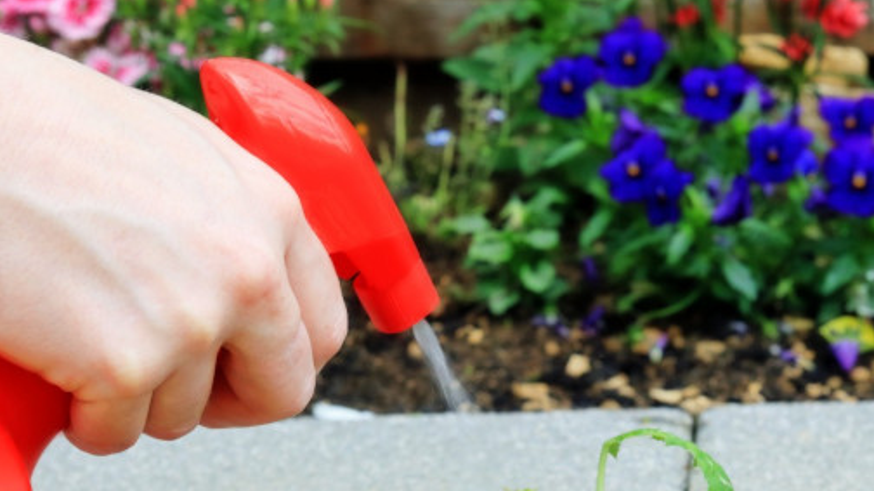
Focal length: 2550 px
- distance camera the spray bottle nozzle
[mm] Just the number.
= 634
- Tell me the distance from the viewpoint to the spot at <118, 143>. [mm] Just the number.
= 591
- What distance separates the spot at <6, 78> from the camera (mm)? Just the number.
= 586
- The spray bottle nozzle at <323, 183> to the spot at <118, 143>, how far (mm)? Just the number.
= 64
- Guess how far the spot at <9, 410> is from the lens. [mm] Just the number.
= 617
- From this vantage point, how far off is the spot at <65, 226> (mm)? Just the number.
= 586
